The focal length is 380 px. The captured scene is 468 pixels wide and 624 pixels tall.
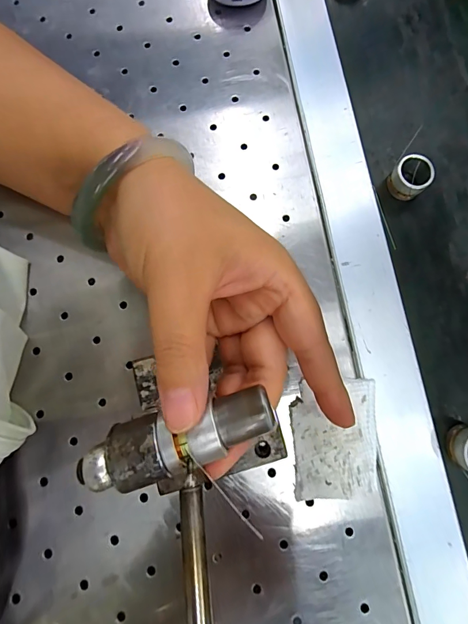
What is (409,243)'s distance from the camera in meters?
0.251

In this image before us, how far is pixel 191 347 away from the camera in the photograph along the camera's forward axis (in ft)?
0.487

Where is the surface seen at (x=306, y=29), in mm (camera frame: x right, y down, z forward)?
(57, -221, 261)

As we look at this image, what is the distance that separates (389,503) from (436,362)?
8.9 centimetres

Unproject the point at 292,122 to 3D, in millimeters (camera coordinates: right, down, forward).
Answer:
(45, -142, 259)

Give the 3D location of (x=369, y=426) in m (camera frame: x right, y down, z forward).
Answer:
(0.083, 0.066, 0.232)

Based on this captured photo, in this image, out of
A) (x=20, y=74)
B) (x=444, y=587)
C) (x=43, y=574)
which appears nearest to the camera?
(x=20, y=74)

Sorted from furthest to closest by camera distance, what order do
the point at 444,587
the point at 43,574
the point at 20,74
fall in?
the point at 43,574 > the point at 444,587 > the point at 20,74

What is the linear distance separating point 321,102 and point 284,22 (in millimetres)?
75

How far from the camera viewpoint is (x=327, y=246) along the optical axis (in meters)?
0.250

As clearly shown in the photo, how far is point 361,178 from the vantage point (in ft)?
0.819

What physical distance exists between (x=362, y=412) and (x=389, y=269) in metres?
0.094

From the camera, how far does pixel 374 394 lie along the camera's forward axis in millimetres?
236

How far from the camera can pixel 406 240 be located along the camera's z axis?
0.824 feet

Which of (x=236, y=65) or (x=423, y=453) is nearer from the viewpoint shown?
(x=423, y=453)

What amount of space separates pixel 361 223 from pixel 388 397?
0.115 m

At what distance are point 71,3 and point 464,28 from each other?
31.8 centimetres

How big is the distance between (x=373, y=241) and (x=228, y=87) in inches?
6.28

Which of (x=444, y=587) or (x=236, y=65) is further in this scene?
(x=236, y=65)

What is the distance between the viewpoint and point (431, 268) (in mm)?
249

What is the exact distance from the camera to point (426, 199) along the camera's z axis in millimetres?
251

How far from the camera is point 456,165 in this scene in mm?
249

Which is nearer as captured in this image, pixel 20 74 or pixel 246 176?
pixel 20 74
